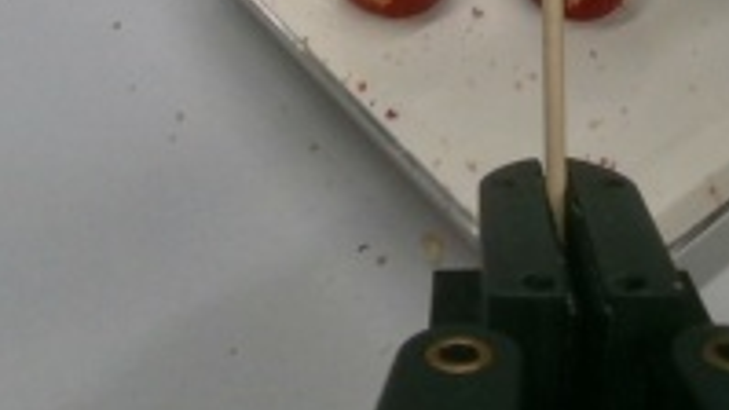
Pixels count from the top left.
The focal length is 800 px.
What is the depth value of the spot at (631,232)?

The spot at (631,232) sits about 8.0 centimetres away.

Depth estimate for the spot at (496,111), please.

Approximately 18.1 centimetres.

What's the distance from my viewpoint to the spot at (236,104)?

The spot at (236,104) sits about 18.6 centimetres away.

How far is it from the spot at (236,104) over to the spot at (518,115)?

Best guess: 6.5 centimetres.

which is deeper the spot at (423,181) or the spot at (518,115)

The spot at (518,115) is further.

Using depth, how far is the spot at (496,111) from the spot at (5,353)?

Close to 11.0 centimetres.

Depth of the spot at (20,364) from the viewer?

It's 14.8 centimetres away.

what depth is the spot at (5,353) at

The camera is 15.0 centimetres from the spot at (5,353).

